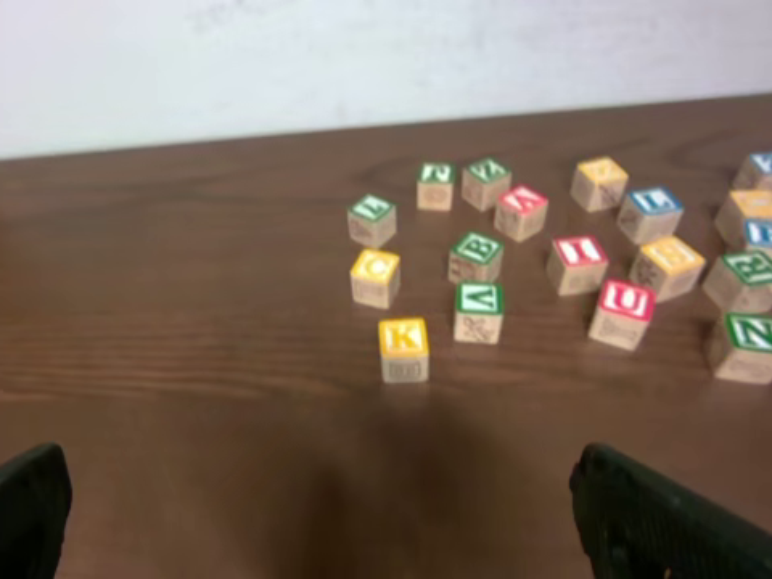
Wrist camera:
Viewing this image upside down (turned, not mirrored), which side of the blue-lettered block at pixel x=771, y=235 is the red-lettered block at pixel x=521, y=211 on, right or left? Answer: right
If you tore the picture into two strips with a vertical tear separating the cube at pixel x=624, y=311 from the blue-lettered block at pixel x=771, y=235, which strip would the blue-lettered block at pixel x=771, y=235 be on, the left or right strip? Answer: right
